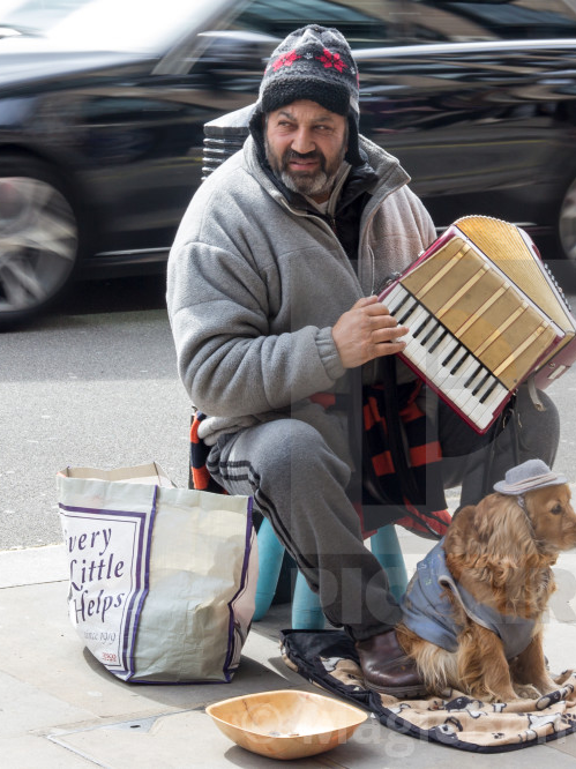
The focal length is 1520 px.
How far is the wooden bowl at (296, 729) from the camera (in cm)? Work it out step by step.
Edge pixels: (209, 715), (367, 715)
Real size ≈ 34.1 cm
Apparent size = 367 − 209 = 158 px
Distance from the camera = focal length × real size / apparent size = 1520 × 34.1 / 158 = 328.1 cm
